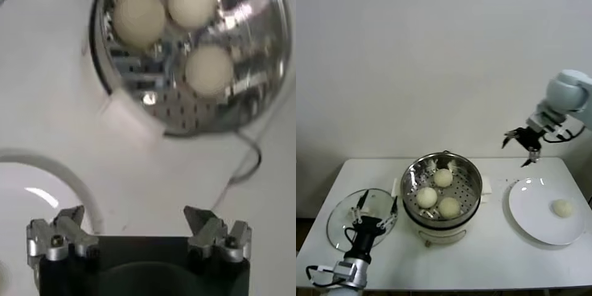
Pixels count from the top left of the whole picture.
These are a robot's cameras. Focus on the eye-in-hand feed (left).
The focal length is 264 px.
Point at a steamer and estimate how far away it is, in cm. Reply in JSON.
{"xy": [248, 89], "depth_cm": 40.8}
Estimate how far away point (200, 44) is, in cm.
42.5
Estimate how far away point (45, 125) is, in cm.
49.9
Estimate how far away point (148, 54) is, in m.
0.402
